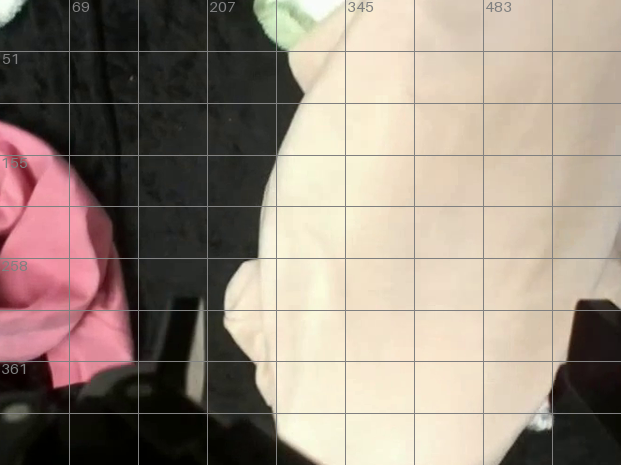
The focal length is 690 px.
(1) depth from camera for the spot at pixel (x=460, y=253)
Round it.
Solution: Estimated at 31 cm.
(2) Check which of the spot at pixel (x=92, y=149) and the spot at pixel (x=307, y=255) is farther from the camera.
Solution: The spot at pixel (x=92, y=149) is further.
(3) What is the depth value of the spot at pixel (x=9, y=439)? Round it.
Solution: It's 10 cm away.
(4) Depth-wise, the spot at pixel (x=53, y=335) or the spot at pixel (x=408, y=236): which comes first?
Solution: The spot at pixel (x=408, y=236) is nearer the lens.
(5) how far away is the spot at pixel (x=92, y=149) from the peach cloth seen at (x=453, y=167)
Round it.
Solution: Just about 22 cm.
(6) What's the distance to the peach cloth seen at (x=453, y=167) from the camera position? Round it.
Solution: Looks like 29 cm.
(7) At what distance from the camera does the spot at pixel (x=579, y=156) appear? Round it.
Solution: About 29 cm from the camera.
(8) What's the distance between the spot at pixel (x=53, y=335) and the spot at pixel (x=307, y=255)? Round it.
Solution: Close to 20 cm.
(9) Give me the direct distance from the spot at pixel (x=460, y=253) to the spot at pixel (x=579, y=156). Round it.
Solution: Looks like 6 cm.
